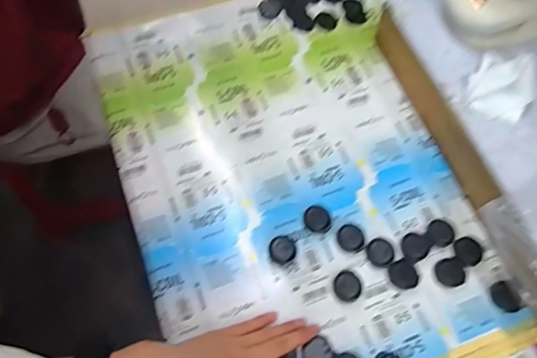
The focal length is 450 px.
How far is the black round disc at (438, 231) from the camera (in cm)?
46.7
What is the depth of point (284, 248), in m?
0.45
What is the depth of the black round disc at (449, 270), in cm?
45.3
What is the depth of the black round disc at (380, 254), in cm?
45.7
